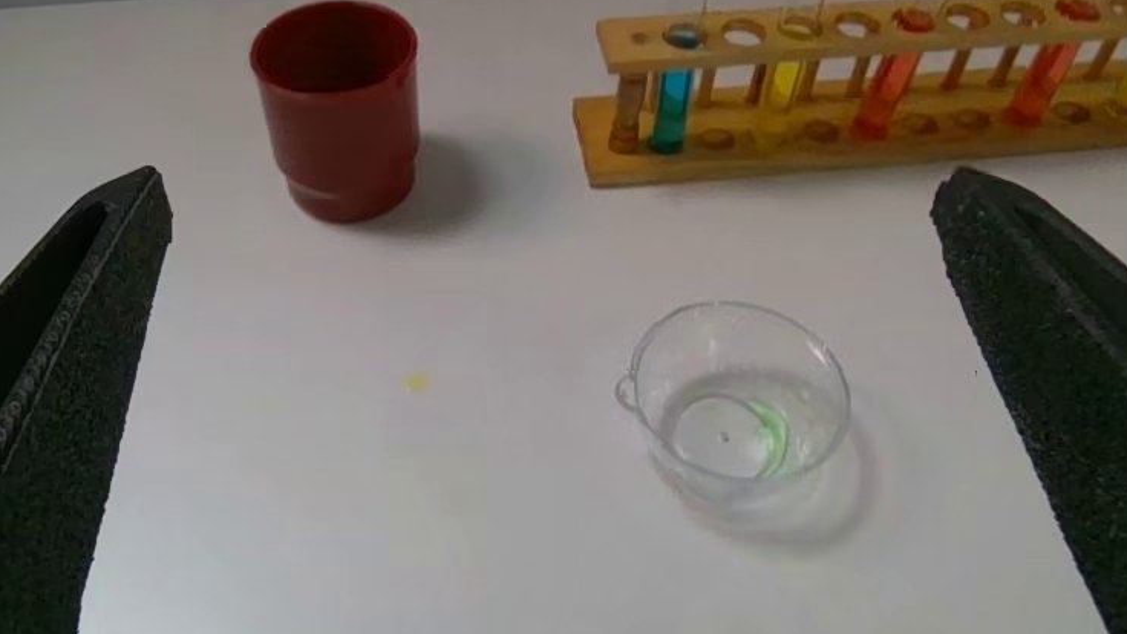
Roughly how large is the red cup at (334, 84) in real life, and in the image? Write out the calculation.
Physical size ≈ 11.4 cm
Opposite edges: (332, 2), (339, 222)
Size in pixels = √((339 − 332)² + (222 − 2)²) = 220 px
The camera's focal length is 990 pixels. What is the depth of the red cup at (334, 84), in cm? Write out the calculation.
Depth = focal length × physical size / size in pixels = 990 × 11.4 / 220 = 51.3 cm
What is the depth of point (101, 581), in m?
0.391
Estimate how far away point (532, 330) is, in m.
0.470
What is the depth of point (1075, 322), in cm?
9.5
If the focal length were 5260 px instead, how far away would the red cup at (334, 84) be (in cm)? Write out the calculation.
Depth = focal length × physical size / size in pixels = 5260 × 11.4 / 220 = 272.6 cm
